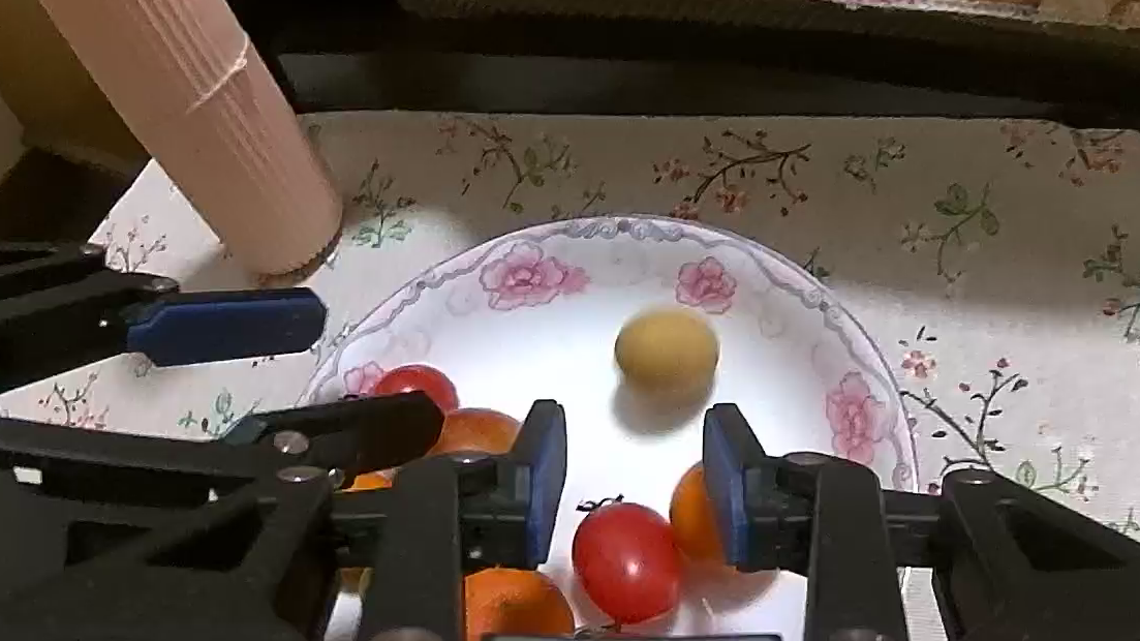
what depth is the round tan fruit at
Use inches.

8.1 inches

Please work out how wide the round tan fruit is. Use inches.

1.1 inches

